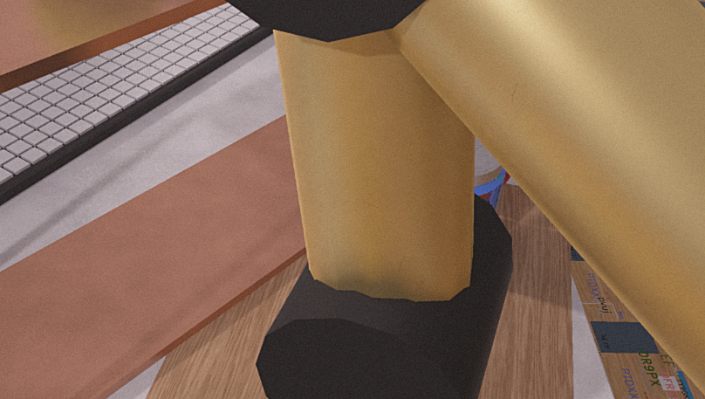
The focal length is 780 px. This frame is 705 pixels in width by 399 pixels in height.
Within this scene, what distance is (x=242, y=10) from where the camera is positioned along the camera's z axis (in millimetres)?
243

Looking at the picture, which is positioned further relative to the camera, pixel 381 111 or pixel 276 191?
pixel 276 191

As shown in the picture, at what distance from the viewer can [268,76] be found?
88.2 centimetres

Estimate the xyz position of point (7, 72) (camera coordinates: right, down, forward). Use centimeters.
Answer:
(-16.1, -5.9, 36.4)

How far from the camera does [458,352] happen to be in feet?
1.075

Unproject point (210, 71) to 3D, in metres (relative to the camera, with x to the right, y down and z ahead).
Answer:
(-0.159, -0.144, 0.873)

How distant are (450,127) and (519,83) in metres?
0.069

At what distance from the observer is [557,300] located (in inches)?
25.58

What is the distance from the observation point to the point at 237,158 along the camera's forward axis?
0.749 metres

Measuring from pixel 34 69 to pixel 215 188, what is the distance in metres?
0.343

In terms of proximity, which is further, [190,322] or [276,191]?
[276,191]

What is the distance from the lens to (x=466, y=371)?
0.328 m

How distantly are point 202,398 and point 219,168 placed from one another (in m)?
0.250

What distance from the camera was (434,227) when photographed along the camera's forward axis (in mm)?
309

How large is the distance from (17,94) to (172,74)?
0.155m

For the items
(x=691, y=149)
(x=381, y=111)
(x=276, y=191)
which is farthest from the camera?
(x=276, y=191)

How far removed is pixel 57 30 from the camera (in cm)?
39.7

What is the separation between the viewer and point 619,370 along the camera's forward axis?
157.3 cm

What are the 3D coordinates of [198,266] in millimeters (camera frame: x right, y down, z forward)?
(-125, 55, 636)

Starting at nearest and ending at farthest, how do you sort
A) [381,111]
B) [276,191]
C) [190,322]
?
[381,111] < [190,322] < [276,191]

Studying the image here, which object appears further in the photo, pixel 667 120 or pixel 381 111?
pixel 381 111

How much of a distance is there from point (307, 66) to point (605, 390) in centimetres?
42.0

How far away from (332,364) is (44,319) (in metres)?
0.333
